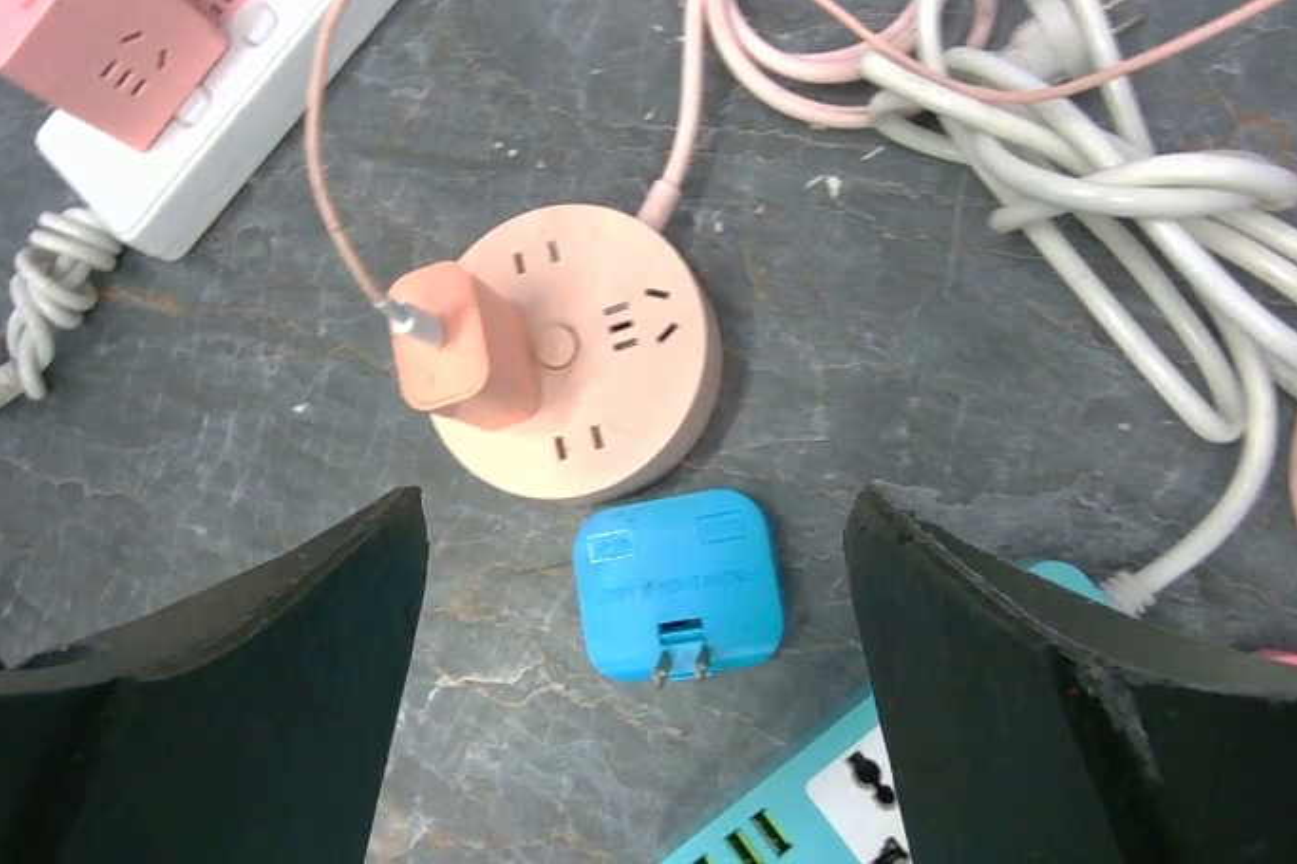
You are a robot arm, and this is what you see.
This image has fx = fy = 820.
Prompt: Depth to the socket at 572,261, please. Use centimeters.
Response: 27.5

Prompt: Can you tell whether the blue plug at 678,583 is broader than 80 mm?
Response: No

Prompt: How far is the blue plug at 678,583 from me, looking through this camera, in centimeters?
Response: 26.1

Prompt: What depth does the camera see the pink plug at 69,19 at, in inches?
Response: 11.0

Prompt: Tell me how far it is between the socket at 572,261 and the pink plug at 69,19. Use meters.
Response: 0.192

